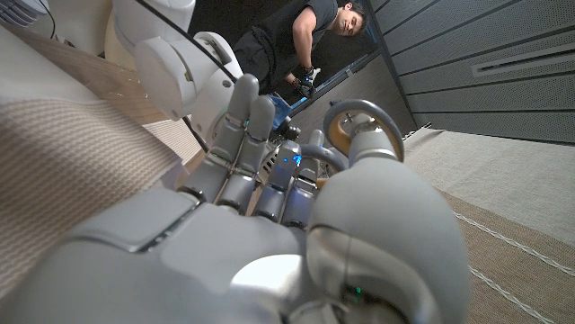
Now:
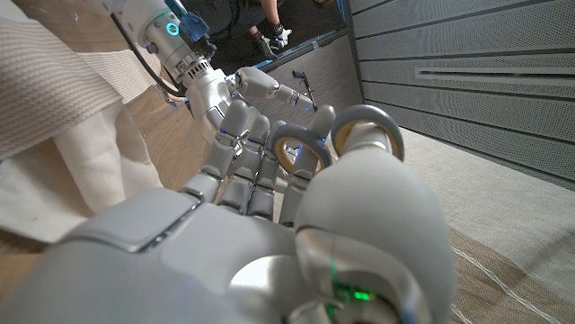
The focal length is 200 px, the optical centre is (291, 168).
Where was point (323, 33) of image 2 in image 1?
[356, 59]
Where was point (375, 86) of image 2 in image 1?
[422, 97]
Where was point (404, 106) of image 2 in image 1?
[464, 111]
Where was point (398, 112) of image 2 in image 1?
[453, 119]
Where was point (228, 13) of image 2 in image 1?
[265, 65]
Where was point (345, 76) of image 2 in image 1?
[385, 95]
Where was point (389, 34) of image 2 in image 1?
[429, 42]
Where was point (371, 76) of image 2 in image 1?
[415, 88]
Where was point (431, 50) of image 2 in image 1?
[488, 44]
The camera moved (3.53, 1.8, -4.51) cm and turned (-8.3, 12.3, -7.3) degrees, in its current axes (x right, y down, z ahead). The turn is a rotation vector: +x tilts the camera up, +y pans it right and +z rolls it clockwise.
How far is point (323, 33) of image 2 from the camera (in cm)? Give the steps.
In image 1: (356, 59)
Lens distortion: small, but non-square pixels can throw off triangulation
Depth ≈ 195.4 cm
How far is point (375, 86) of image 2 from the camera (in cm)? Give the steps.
In image 1: (422, 97)
Lens distortion: small, but non-square pixels can throw off triangulation
Depth ≈ 208.1 cm
